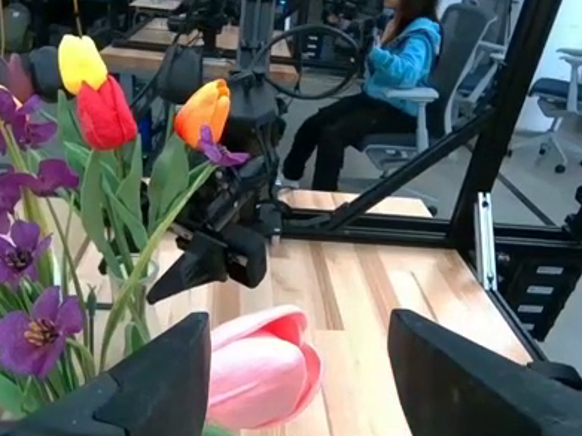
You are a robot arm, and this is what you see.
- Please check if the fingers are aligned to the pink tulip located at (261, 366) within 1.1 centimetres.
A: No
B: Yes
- A
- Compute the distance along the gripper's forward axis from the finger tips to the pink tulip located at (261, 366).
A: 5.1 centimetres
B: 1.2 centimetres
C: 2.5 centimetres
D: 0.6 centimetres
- C
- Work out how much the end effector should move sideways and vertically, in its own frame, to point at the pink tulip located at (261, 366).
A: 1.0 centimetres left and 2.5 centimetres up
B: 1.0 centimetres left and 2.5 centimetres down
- B
